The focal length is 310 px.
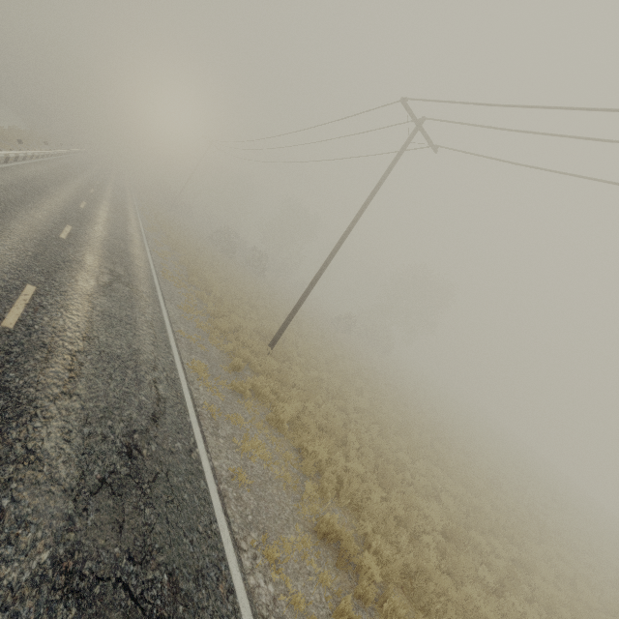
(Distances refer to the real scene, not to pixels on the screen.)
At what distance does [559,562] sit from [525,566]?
3.26 m

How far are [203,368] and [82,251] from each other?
22.9ft

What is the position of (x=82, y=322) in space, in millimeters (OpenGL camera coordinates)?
(-5533, -319, -7551)

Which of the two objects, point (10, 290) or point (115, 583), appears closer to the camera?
point (115, 583)

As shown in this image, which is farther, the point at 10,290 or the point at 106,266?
the point at 106,266

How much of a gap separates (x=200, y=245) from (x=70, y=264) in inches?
873

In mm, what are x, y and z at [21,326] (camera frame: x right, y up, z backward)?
(-5742, -338, -6176)

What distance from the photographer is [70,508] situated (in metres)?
3.85

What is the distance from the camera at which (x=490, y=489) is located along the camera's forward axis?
15.2 meters

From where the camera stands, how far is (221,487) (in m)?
5.82

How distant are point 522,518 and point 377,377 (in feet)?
39.3

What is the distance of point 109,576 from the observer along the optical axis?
3488 mm

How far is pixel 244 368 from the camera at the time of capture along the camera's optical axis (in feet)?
37.7

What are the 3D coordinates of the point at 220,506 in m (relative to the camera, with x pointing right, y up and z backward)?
(-1.53, -3.37, -5.30)

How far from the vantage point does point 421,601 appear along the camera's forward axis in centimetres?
629

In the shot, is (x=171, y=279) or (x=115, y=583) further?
(x=171, y=279)

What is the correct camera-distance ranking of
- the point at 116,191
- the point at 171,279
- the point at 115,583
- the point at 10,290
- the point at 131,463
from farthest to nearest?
the point at 116,191, the point at 171,279, the point at 10,290, the point at 131,463, the point at 115,583

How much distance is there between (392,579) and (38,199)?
757 inches

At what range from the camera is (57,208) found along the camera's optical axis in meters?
14.7

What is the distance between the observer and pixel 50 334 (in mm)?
6484

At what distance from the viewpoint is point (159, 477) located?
504cm

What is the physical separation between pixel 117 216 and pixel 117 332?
17.0 m

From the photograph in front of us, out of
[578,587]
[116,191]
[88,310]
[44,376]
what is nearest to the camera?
[44,376]
